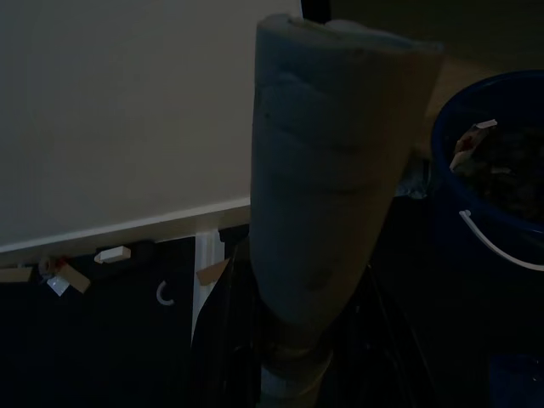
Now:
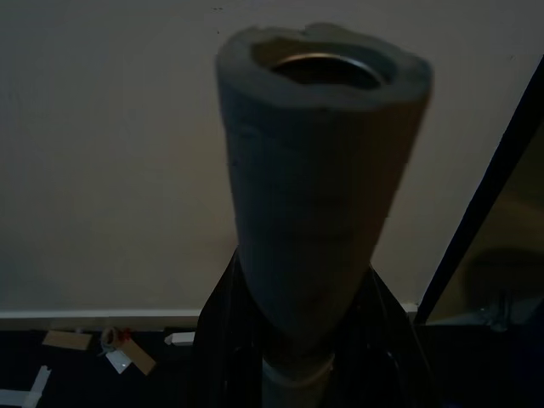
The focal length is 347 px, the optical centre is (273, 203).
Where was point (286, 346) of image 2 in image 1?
on the gripper
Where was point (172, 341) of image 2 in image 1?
[102, 258]
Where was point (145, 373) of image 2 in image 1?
[82, 291]
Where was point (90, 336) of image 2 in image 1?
[31, 268]
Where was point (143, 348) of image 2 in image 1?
[78, 271]
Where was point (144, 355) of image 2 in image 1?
[79, 276]
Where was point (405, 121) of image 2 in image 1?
on the gripper
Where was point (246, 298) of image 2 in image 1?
on the gripper
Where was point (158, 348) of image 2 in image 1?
[92, 269]
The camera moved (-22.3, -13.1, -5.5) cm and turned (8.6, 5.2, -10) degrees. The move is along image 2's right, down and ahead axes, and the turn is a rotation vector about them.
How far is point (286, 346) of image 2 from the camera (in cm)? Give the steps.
Match in image 1: it moves with the camera, so can't triangulate
Estimated depth ≈ 7.5 cm
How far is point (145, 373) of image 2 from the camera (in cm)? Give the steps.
Match in image 1: (82, 291)
Lens distortion: small
With the camera's turn undone = (82, 291) rotated by (-8.6, -5.2, 10) degrees = (10, 314)
Disparity in x = 10 - 145 = -135 px
Pixels from centre = 10 - 273 = -263 px
Depth = (focal length · move right - pixels from centre · move ahead) / disparity = (347 · (-22.3) - (-263) · (-5.5)) / (-135) = (-7738.1 - 1446.5) / (-135) = -9184.6 / (-135) = 68.0 cm
